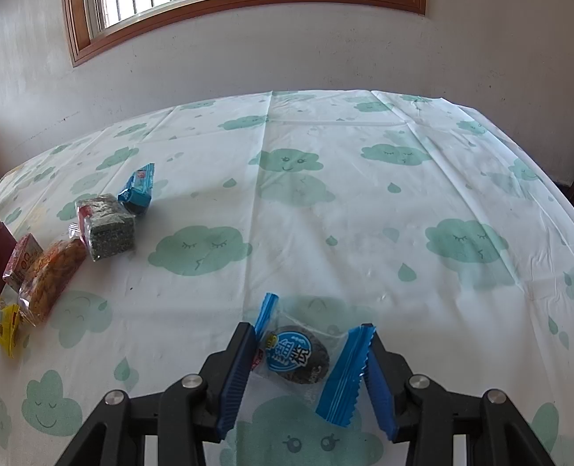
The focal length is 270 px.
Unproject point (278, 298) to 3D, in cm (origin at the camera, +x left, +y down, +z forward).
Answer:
(0.4, 3.2, 13.0)

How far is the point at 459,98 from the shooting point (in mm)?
940

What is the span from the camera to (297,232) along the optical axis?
17.7 centimetres

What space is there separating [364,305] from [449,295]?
0.053 meters

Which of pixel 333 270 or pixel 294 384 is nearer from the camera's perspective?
pixel 294 384

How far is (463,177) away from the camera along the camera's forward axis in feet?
0.714

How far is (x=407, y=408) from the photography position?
62 mm

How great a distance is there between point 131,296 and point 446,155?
31.4cm

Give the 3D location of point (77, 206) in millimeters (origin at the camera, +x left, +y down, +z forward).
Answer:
(163, -25, 164)

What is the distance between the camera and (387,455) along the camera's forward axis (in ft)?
0.260

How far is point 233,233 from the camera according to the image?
0.590 ft

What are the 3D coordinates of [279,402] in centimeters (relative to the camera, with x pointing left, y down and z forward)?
(0.4, 7.4, 10.2)

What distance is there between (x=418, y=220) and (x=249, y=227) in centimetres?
11.9

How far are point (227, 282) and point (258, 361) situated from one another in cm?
5.5

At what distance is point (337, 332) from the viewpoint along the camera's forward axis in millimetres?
125

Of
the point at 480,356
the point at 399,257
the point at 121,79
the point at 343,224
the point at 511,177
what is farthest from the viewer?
the point at 121,79

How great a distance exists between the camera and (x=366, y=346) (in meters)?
0.097

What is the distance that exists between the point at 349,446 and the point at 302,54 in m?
1.135

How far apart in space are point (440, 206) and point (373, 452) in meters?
0.178

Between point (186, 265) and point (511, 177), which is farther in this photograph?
point (511, 177)

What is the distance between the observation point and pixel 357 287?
14.3 centimetres

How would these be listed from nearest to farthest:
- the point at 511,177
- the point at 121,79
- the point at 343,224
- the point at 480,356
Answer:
1. the point at 480,356
2. the point at 343,224
3. the point at 511,177
4. the point at 121,79

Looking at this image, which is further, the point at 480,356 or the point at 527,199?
the point at 527,199
